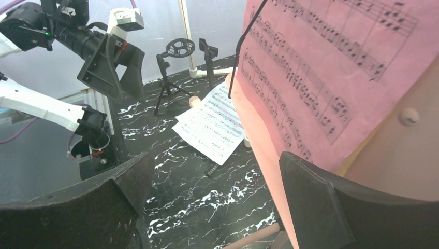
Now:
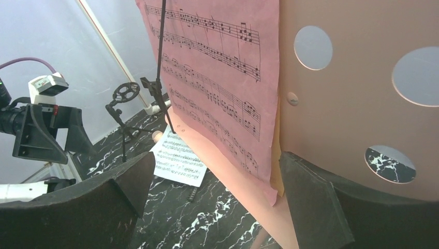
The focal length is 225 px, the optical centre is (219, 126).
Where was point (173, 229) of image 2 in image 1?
[184, 195]
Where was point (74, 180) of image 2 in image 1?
[105, 115]
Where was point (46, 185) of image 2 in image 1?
[83, 112]
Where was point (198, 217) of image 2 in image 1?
[210, 193]
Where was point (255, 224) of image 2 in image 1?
[264, 221]
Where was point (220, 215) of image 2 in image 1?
[232, 200]
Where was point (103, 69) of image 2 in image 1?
[164, 16]
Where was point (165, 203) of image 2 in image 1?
[183, 168]
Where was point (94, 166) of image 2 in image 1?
[126, 109]
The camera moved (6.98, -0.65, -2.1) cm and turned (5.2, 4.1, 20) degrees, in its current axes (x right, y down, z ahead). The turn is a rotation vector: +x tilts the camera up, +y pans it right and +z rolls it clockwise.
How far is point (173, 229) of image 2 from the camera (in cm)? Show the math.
Same point in image 1: (184, 195)
Lens distortion: small
Corrected for the turn = (184, 195) rotated by (-5.2, -4.1, -20) degrees = (197, 230)
Shift in x = 197 - 173 = 24 px
Pixels from centre = 197 - 219 = -22 px
Depth = (focal length · move right - pixels from centre · move ahead) / shift = (225 · 6.98 - (-22) · (-2.1)) / 24 = (1570.5 - 46.2) / 24 = 1524.3 / 24 = 63.5 cm
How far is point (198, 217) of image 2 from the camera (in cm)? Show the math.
Same point in image 1: (210, 193)
Lens distortion: small
Corrected for the turn = (210, 193) rotated by (-5.2, -4.1, -20) degrees = (222, 217)
Shift in x = 222 - 198 = 24 px
Pixels from centre = 222 - 219 = 3 px
Depth = (focal length · move right - pixels from centre · move ahead) / shift = (225 · 6.98 - 3 · (-2.1)) / 24 = (1570.5 - (-6.3)) / 24 = 1576.8 / 24 = 65.7 cm
